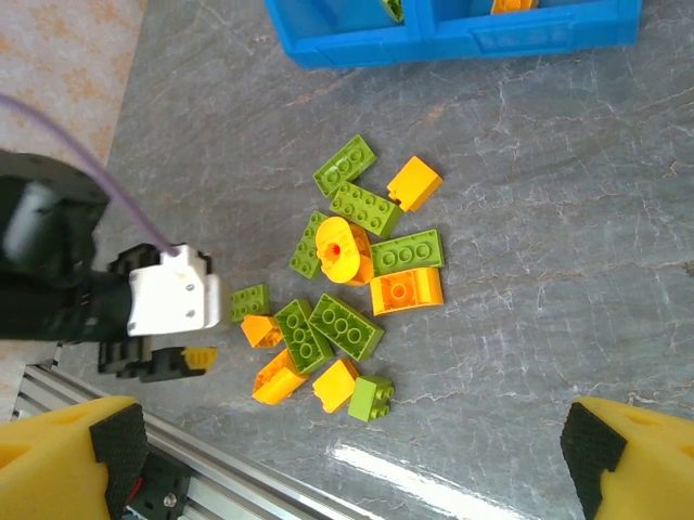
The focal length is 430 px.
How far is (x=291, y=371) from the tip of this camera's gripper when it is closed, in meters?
0.304

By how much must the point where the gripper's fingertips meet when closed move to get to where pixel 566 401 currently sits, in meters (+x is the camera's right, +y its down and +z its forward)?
(0.153, 0.068, 0.206)

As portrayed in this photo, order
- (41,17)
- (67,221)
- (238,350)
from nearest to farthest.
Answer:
(67,221) < (238,350) < (41,17)

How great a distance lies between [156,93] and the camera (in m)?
0.637

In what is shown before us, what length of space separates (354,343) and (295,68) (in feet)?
1.080

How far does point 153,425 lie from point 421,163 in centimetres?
43.3

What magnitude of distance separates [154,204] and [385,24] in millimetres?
383

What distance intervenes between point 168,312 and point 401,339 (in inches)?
7.50

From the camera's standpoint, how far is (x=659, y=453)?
0.066 metres

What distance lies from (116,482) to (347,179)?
1.162 ft

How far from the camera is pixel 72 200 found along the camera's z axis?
25.0cm

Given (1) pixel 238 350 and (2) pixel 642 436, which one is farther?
(1) pixel 238 350

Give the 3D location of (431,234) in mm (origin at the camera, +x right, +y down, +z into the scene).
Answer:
(68, -19, 363)

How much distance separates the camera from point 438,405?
344 mm

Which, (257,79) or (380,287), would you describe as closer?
(380,287)

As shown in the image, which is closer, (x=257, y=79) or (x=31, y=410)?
(x=257, y=79)

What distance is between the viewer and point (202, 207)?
21.04 inches

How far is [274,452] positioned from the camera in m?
0.414

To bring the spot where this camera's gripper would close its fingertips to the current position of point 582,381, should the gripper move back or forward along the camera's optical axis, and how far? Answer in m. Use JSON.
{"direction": "forward", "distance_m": 0.203}

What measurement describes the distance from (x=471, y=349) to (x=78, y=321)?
0.956 ft

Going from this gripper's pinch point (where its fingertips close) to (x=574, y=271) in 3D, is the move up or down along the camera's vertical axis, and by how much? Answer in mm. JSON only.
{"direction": "up", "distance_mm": 24}

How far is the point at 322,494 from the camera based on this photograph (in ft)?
1.251

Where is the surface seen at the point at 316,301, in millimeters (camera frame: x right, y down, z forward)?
(-35, 45, 421)

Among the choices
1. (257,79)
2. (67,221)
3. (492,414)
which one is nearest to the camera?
(67,221)

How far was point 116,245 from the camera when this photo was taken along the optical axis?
2.019ft

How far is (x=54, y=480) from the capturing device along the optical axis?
6.7 centimetres

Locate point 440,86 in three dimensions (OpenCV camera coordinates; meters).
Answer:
(0.084, -0.160, 0.397)
